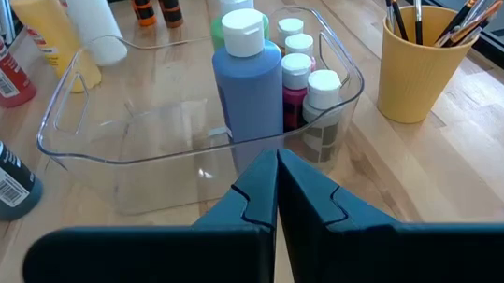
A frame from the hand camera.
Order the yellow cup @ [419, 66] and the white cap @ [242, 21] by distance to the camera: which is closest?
the white cap
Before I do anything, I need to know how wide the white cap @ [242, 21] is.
1.0 inches
